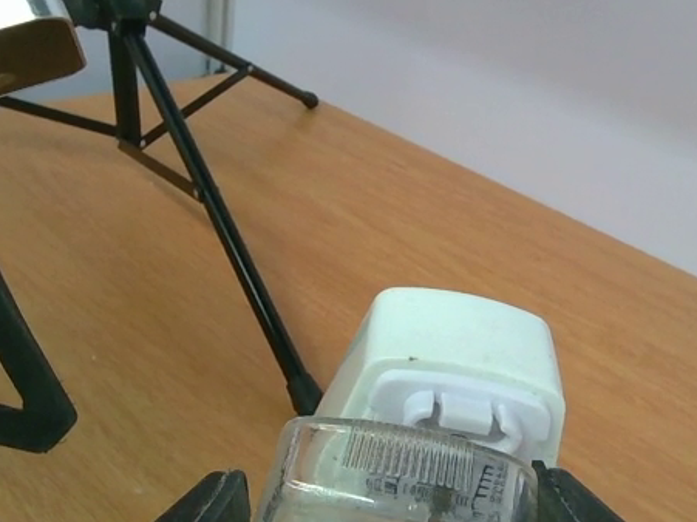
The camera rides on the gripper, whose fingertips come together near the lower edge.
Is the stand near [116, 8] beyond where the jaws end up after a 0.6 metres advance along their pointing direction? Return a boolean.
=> false
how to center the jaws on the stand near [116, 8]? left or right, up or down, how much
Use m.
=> left: 0.188 metres, then up: 0.065 metres
